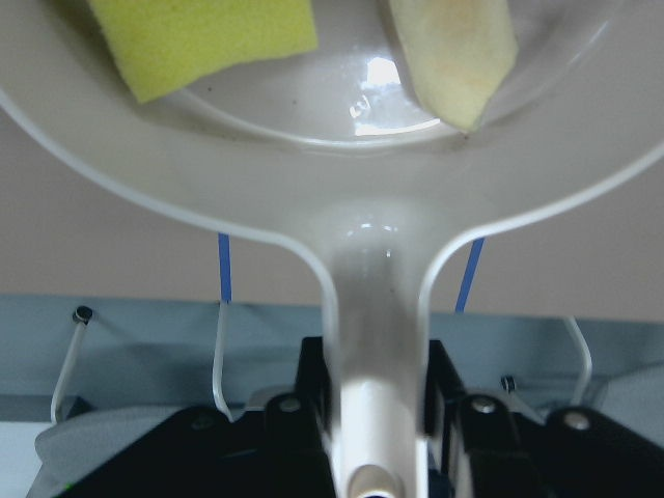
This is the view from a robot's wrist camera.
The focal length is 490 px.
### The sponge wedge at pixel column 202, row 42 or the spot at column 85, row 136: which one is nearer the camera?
the spot at column 85, row 136

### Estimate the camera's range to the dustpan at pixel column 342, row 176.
17.2 cm

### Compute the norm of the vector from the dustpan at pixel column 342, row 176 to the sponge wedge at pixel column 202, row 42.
6.7 cm

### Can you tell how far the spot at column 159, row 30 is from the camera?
16.4 cm

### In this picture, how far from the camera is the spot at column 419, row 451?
13.5 cm

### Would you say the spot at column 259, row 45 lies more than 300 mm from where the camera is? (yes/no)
no

